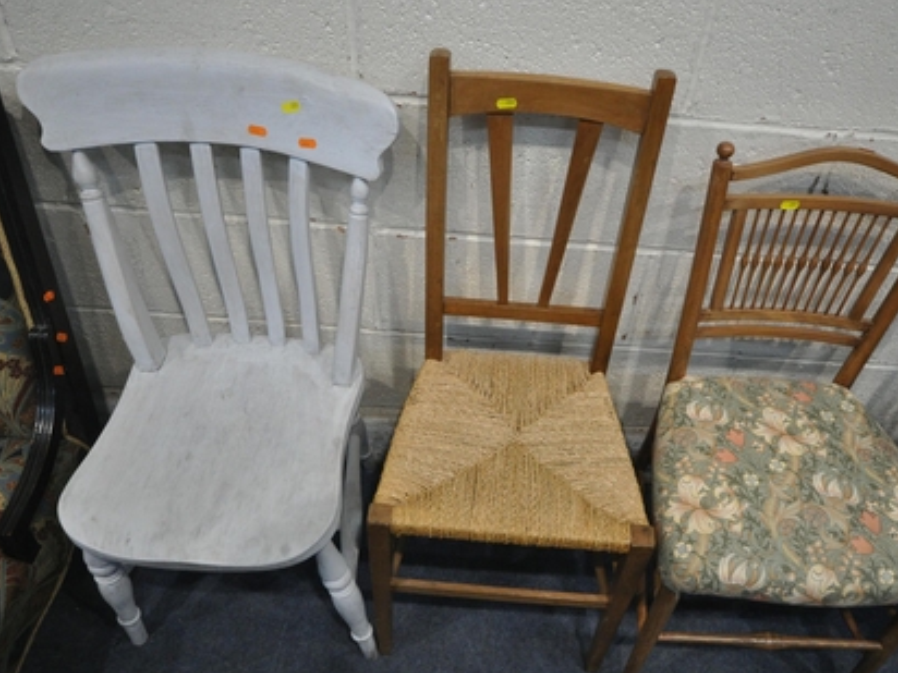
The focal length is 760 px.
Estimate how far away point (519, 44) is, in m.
0.955
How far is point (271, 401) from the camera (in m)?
1.054
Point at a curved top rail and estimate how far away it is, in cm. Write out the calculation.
Location: (210, 105)
Endpoints: (18, 88), (393, 123)
Span in pixels = sqrt((393 - 18)^2 + (123 - 88)^2) = 377 px
Real span: about 45.3 cm
Depth = focal length * real span / span in pixels = 760 * 45.3 / 377 = 91.3 cm
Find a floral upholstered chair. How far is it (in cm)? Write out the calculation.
Location: (792, 432)
Endpoints: (779, 645), (822, 149)
Span in pixels = sqrt((822 - 779)^2 + (645 - 149)^2) = 498 px
Real span: about 67.3 cm
Depth = focal length * real span / span in pixels = 760 * 67.3 / 498 = 102.7 cm
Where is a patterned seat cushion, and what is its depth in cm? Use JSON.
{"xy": [794, 499], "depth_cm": 100.0}
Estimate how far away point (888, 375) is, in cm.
132.0
